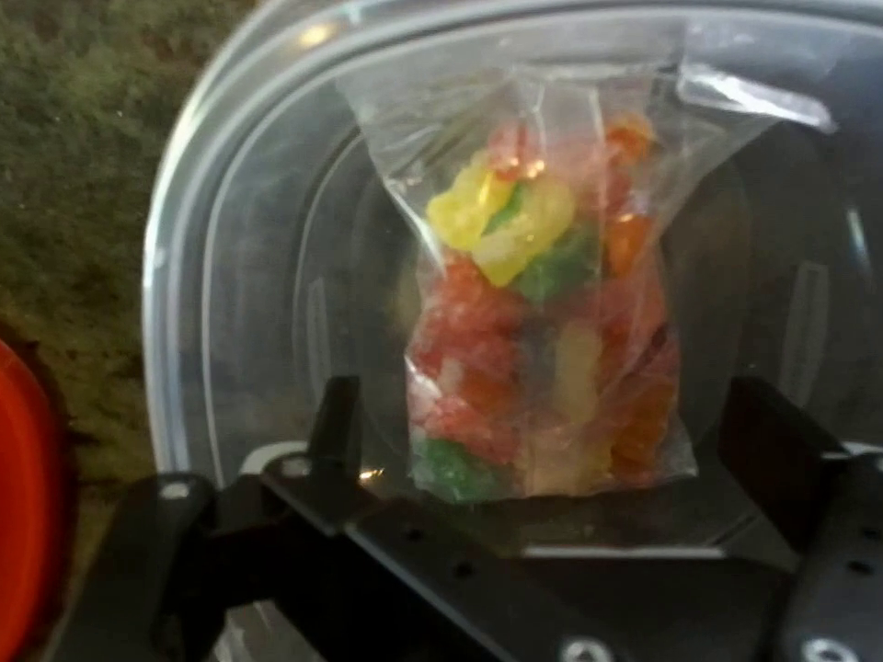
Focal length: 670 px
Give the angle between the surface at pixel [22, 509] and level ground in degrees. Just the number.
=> 6
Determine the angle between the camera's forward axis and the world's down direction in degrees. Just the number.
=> 21
